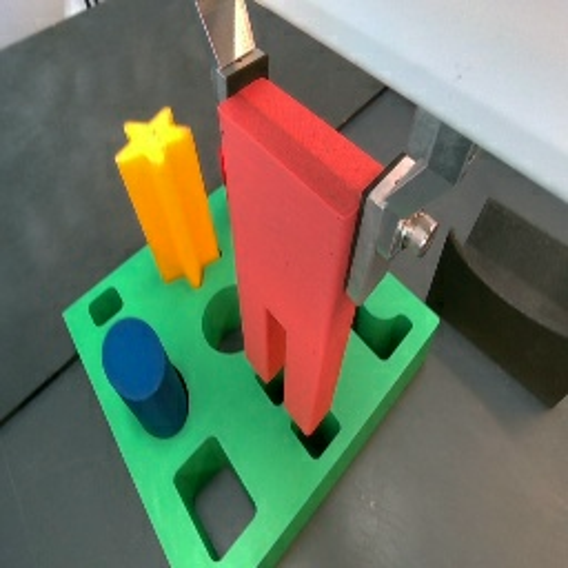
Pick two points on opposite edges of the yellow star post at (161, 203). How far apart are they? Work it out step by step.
True size ~ 5.2 cm
Edges: (136, 212), (203, 190)
Size in pixels = sqrt((203 - 136)**2 + (212 - 190)**2) = 71 px
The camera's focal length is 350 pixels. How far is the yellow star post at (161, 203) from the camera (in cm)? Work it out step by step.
Distance = focal length * true size / size in pixels = 350 * 5.2 / 71 = 25.6 cm
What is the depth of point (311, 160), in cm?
12.0
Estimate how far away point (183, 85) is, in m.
0.381
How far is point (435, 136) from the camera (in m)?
0.088
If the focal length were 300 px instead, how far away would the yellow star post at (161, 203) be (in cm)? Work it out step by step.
Distance = focal length * true size / size in pixels = 300 * 5.2 / 71 = 22.0 cm
